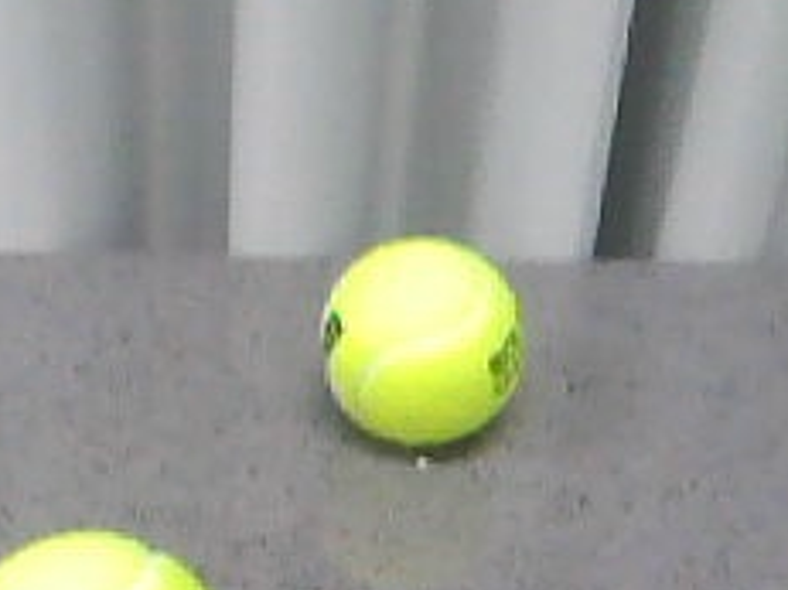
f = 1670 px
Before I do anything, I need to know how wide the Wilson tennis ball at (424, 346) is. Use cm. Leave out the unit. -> 6.3
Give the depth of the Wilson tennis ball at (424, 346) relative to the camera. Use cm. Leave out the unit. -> 52.6
